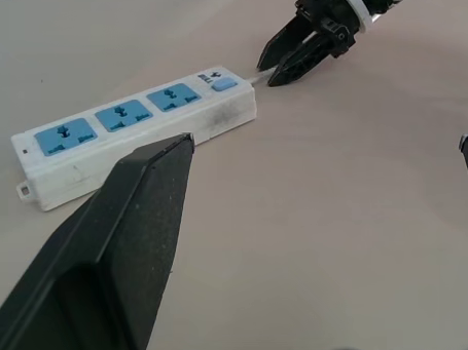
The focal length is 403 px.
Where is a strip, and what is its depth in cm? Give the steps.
Position in the image: (129, 128)
Edges: (24, 175), (254, 96)
Size in pixels = sqrt((254 - 24)^2 + (175 - 96)^2) = 243 px
Real size ≈ 17.3 cm
Distance from the camera = focal length * real size / size in pixels = 403 * 17.3 / 243 = 28.7 cm
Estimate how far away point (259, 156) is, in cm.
31.5
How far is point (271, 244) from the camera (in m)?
0.24
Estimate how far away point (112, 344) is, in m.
0.07
